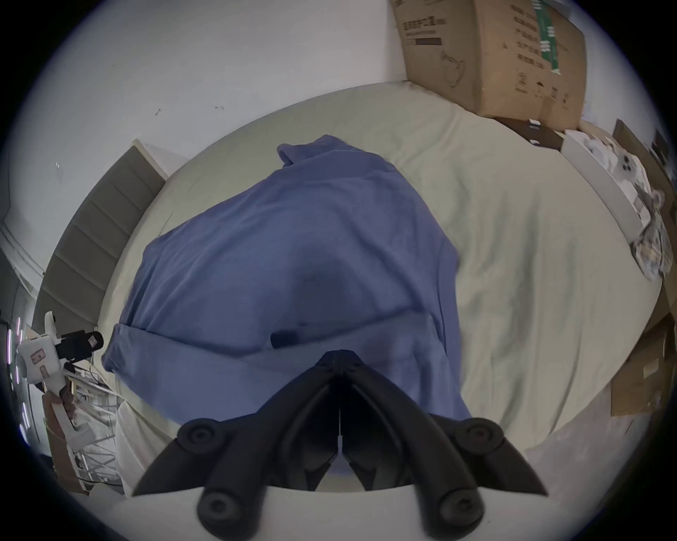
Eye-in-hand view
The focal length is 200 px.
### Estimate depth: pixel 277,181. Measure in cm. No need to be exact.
29

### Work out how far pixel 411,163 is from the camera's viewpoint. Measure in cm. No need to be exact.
27

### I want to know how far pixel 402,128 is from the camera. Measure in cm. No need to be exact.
33

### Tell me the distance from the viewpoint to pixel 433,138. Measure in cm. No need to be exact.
29

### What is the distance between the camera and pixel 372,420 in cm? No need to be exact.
6

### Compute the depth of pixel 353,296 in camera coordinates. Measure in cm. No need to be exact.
19

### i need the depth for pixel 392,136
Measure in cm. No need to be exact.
32

